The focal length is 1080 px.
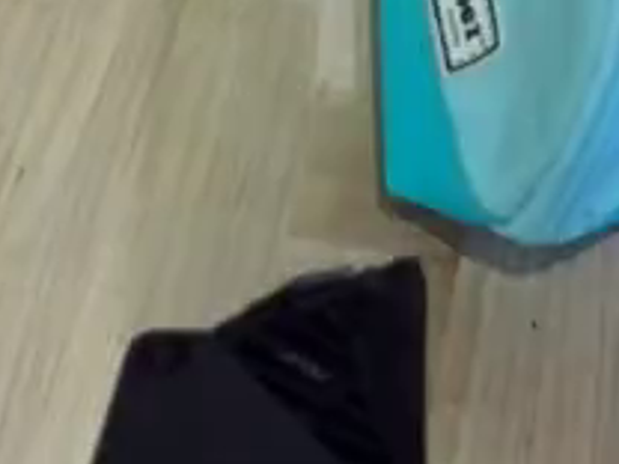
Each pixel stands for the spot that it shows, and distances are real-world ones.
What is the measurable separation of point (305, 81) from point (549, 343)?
99 millimetres

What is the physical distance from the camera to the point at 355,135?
299 millimetres

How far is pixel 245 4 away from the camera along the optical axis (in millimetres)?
314

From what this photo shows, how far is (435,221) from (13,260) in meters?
0.109

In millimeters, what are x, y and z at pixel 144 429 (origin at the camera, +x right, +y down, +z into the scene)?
(-19, 24, 133)

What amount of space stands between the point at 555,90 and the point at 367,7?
95 mm

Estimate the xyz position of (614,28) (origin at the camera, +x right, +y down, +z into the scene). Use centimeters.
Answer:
(6.4, -4.3, 22.1)

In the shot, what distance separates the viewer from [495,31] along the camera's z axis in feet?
0.834

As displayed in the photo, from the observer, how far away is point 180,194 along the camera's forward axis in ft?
0.956

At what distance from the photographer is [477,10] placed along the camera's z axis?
0.853 ft

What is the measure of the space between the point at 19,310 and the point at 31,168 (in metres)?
0.039

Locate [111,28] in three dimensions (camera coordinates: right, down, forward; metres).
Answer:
(-0.054, -0.057, 0.310)

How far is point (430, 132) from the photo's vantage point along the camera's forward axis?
0.889ft

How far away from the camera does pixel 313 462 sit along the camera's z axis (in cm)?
12.2

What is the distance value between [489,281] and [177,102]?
9.8 centimetres

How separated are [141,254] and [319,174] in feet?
0.168

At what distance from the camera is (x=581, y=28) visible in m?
0.227

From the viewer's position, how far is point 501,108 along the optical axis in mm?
251
